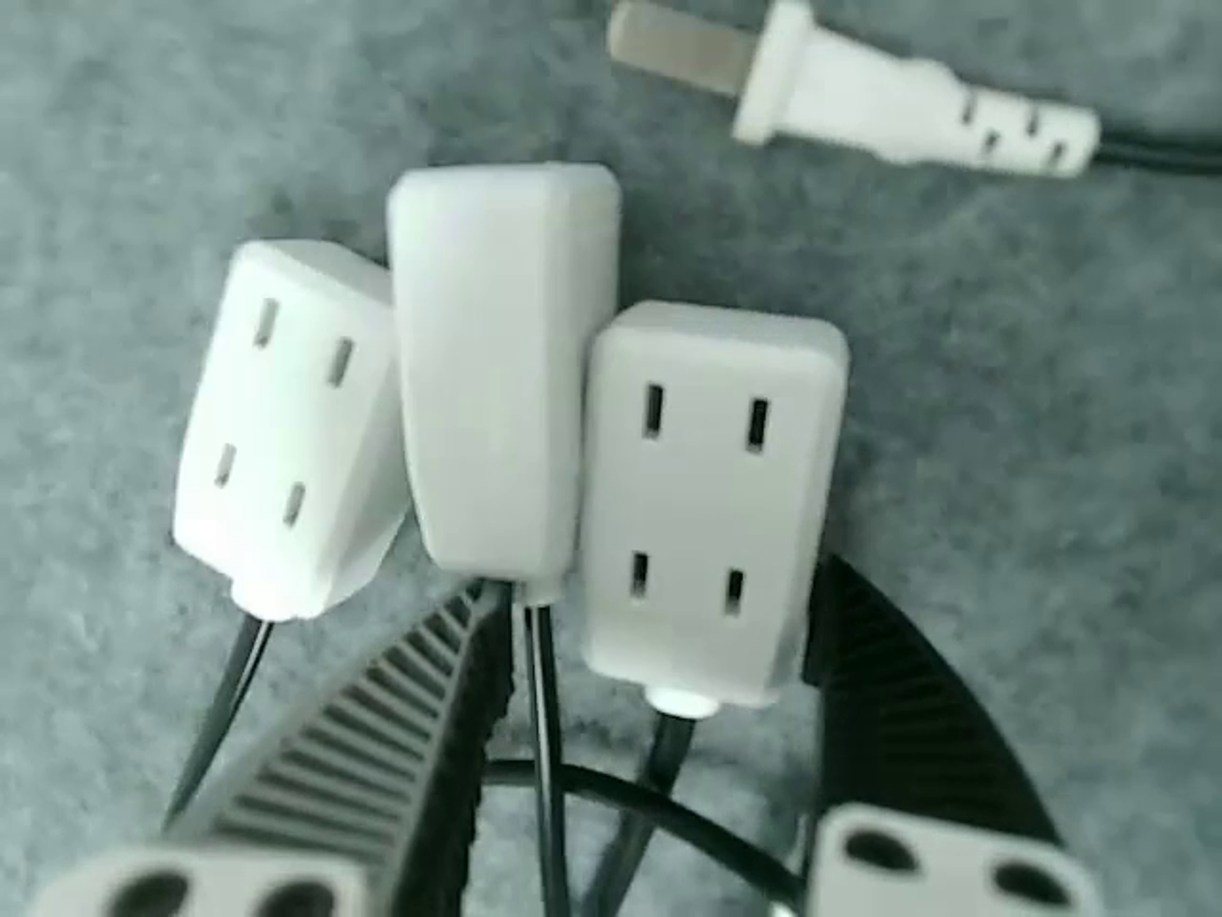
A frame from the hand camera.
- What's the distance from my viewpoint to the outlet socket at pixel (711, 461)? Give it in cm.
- approx. 11.7 centimeters
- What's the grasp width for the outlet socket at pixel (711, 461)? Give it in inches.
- approx. 1.3 inches
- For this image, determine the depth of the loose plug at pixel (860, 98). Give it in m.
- approx. 0.121 meters
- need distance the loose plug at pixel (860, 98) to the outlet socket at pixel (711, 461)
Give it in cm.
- approx. 5.5 centimeters
